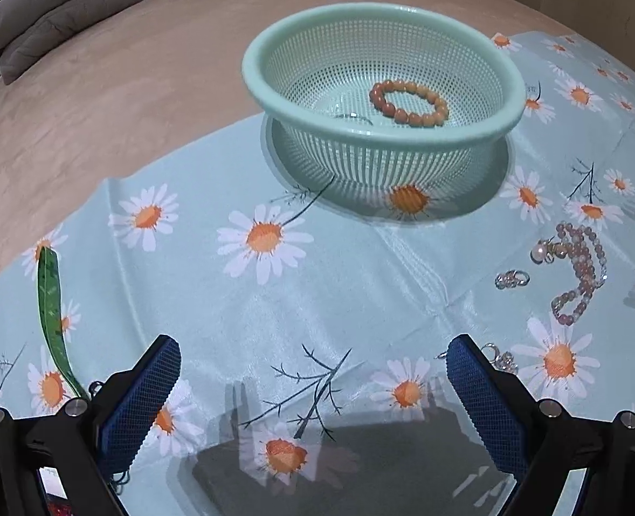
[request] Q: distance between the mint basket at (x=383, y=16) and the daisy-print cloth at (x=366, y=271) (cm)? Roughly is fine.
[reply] About 24 centimetres.
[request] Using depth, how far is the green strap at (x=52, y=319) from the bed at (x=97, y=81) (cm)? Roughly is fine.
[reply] About 42 centimetres.
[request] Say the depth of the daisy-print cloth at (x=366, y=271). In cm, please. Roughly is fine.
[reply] About 20 centimetres.
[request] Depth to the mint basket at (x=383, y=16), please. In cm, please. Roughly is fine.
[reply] About 25 centimetres.
